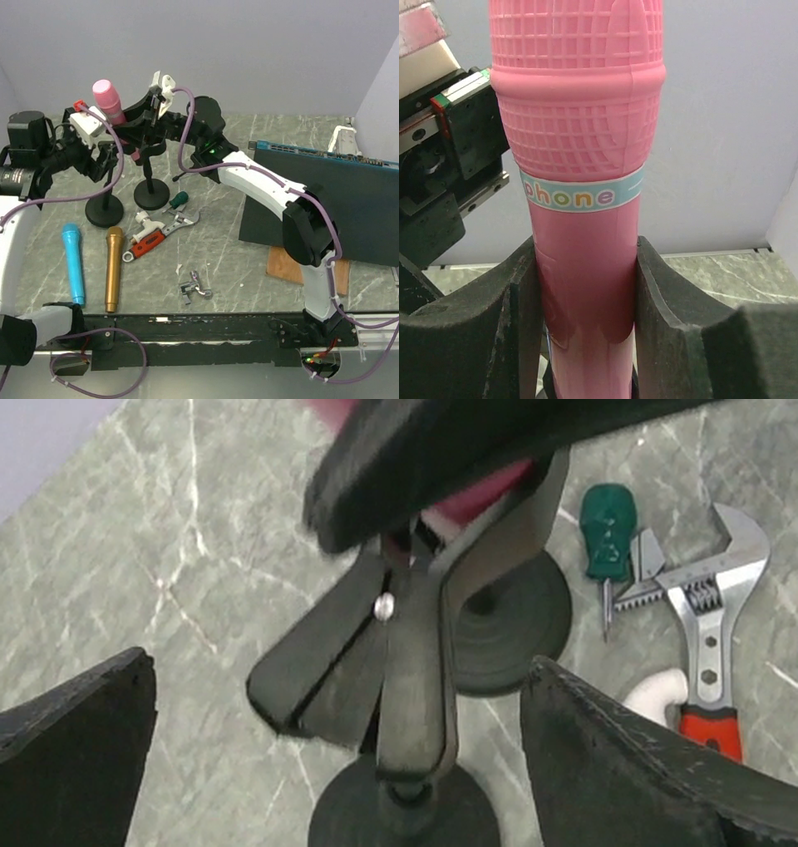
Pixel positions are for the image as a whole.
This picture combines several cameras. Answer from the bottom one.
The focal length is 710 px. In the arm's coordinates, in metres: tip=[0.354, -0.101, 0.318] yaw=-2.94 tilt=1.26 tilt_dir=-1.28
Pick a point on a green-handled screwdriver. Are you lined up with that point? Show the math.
Green-handled screwdriver: pixel (610, 525)
Going straight down, the gripper lands at: (337, 669)
Error right in the picture ≈ 0.082 m
Error up in the picture ≈ 0.147 m
Picture right, in the arm's axes = (cos(yaw), sin(yaw)) = (cos(-2.94), sin(-2.94)) = (-0.980, -0.200)
Picture up, in the arm's axes = (-sin(yaw), cos(yaw)) = (0.200, -0.980)
Move = error right × picture right + error up × picture up = 0.082 × (-0.980, -0.200) + 0.147 × (0.200, -0.980) = (-0.051, -0.160) m
New position = tip + move = (0.354, -0.101) + (-0.051, -0.160) = (0.303, -0.261) m
Length of the move = √((-0.051)² + (-0.160)²) = 0.168 m
Lined up (within 0.02 m)? 0.168 ≥ 0.02, so no
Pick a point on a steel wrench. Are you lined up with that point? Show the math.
Steel wrench: pixel (718, 596)
Going straight down, the gripper lands at: (337, 669)
Error right in the picture ≈ 0.139 m
Error up in the picture ≈ 0.104 m
Picture right, in the arm's axes = (cos(yaw), sin(yaw)) = (cos(-2.94), sin(-2.94)) = (-0.980, -0.200)
Picture up, in the arm's axes = (-sin(yaw), cos(yaw)) = (0.200, -0.980)
Move = error right × picture right + error up × picture up = 0.139 × (-0.980, -0.200) + 0.104 × (0.200, -0.980) = (-0.115, -0.130) m
New position = tip + move = (0.354, -0.101) + (-0.115, -0.130) = (0.239, -0.231) m
Length of the move = √((-0.115)² + (-0.130)²) = 0.174 m
Lined up (within 0.02 m)? 0.174 ≥ 0.02, so no
